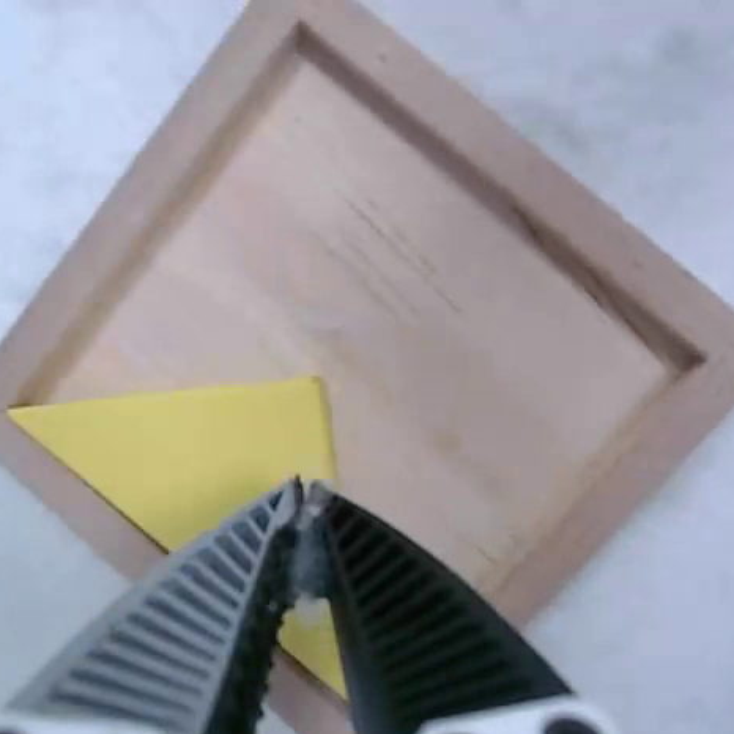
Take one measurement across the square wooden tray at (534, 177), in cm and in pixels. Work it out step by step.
Actual size ≈ 11.7 cm
Edges: (118, 188), (580, 566)
Size in pixels = √((580 - 118)² + (566 - 188)²) = 597 px
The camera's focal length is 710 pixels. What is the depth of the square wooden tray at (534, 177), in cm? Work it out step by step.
Depth = focal length × actual size / size in pixels = 710 × 11.7 / 597 = 13.9 cm
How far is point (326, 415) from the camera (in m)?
0.14
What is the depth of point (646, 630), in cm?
14.3
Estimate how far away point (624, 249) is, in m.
0.13
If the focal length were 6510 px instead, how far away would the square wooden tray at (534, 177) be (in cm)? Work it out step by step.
Depth = focal length × actual size / size in pixels = 6510 × 11.7 / 597 = 127.6 cm
